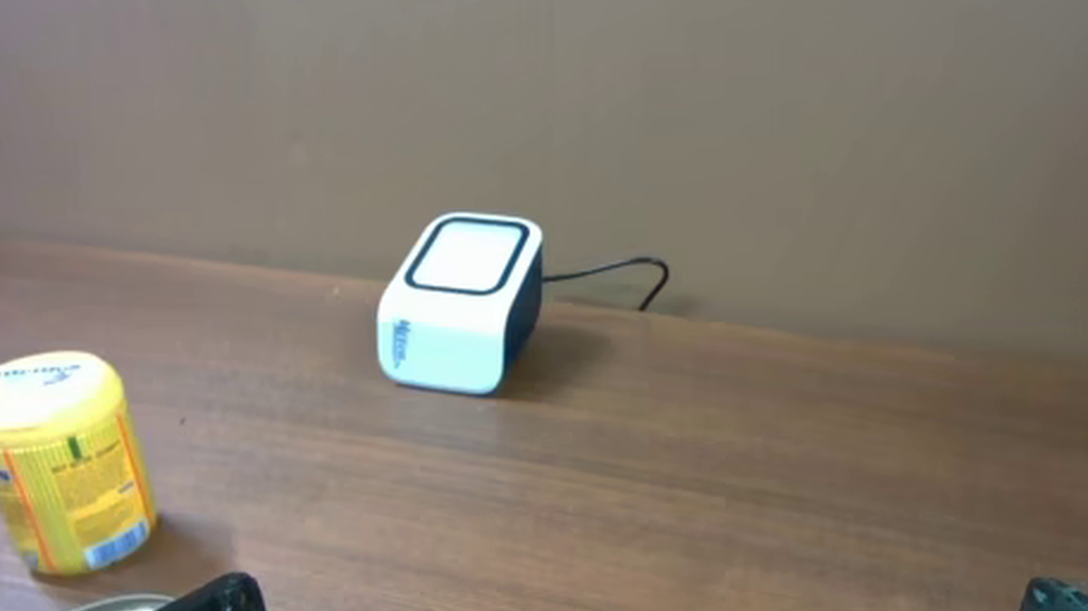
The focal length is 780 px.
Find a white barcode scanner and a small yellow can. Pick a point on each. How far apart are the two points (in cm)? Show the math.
White barcode scanner: pixel (461, 304), depth ≈ 50.6 cm
Small yellow can: pixel (41, 406), depth ≈ 32.6 cm
Gap in the image plane ≈ 14.6 cm
Depth gap = 50.6 − 32.6 = 18.0 cm
Total distance = √(gap in the image plane² + depth gap²) = √(14.6² + 18.0²) = 23.2 cm
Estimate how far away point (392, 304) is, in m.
0.51
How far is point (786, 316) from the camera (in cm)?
64.7
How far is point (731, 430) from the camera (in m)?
0.49
